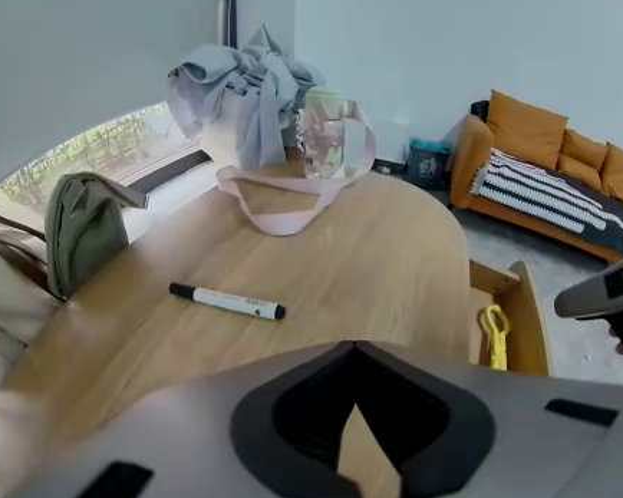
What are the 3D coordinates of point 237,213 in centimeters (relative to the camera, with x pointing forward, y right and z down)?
(36.9, -12.8, -6.0)

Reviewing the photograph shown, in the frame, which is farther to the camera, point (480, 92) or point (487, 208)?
point (480, 92)

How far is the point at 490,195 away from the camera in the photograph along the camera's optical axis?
2.455ft

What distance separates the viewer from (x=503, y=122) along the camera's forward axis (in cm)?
82.0

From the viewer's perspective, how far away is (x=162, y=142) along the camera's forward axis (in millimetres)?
670

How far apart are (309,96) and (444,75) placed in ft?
4.371

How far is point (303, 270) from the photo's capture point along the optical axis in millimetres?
272

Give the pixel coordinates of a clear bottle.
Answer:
(325, 137)

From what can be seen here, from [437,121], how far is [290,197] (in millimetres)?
1396

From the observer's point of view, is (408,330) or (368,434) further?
(408,330)

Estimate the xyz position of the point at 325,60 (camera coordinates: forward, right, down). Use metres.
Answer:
(1.228, 0.045, -1.326)

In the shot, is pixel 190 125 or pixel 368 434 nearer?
pixel 368 434

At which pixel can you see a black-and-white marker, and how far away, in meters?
(226, 300), 0.230 meters

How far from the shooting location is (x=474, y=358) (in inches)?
10.25

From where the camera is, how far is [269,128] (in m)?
0.453

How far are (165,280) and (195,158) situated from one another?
1.965 feet

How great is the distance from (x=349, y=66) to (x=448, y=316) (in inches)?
65.30

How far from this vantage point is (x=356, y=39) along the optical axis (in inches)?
41.30

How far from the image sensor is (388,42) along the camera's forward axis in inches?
38.72
